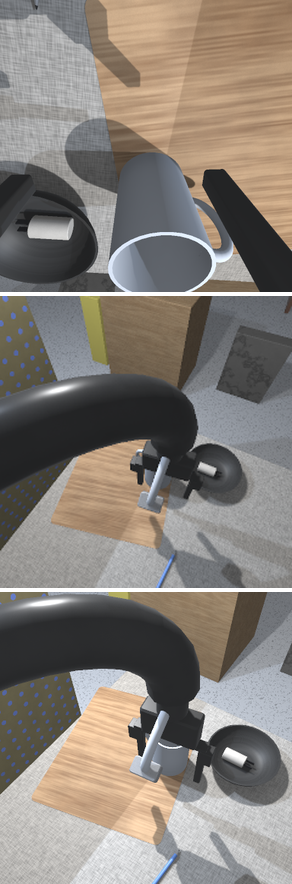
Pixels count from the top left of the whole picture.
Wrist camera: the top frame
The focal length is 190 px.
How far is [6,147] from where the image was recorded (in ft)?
0.652

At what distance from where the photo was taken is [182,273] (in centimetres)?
15.9

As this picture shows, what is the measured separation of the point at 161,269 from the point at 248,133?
0.162 m

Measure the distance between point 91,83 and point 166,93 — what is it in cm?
7.2

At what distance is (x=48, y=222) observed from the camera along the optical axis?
0.223 metres

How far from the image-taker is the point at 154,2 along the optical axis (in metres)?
0.149

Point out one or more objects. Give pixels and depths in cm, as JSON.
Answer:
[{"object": "mug", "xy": [157, 213], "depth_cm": 13.0}, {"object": "bowl", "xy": [42, 253], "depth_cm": 25.7}, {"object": "charger", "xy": [47, 227], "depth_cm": 22.0}]

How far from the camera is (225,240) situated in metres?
0.170

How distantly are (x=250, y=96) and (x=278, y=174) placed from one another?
0.112 m

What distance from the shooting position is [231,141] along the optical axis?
8.21 inches

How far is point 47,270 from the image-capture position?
0.250 metres

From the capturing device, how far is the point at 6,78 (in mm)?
168

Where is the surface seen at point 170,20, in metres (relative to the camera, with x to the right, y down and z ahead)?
(0.020, -0.104, 0.155)

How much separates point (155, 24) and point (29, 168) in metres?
0.199

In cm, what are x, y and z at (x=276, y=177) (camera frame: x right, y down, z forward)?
(15.9, 3.9, 23.4)
